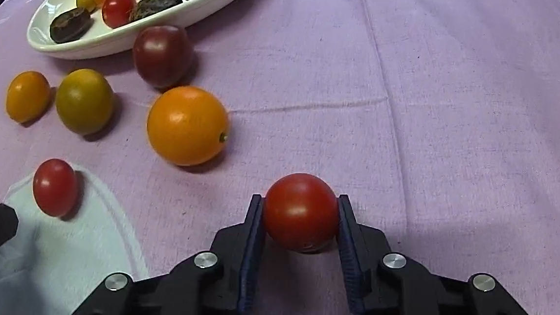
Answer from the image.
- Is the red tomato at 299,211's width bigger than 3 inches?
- No.
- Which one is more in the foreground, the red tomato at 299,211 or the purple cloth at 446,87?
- The red tomato.
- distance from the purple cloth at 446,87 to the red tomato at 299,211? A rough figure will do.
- Approx. 5 inches.
